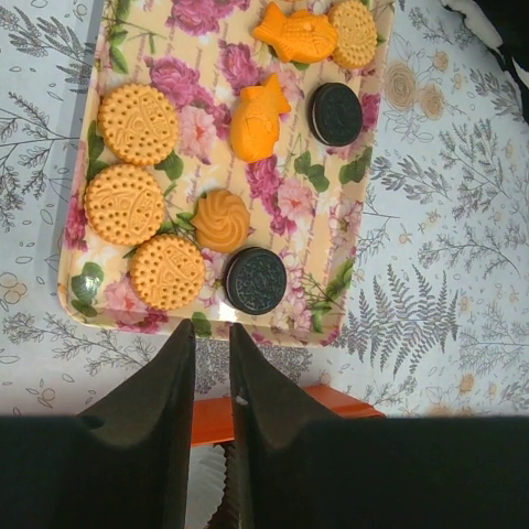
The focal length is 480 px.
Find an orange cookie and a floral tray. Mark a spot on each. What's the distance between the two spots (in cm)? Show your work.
Orange cookie: pixel (126, 206), depth ≈ 28.0 cm
Floral tray: pixel (177, 44), depth ≈ 29.8 cm
Offset across the image ≈ 10.9 cm
Depth offset = 29.8 - 28.0 = 1.8 cm
Distance = √(offset across the image² + depth offset²) = √(10.9² + 1.8²) = 11.0 cm
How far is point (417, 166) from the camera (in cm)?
41.1
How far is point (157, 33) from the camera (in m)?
0.292
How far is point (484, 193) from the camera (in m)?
0.457
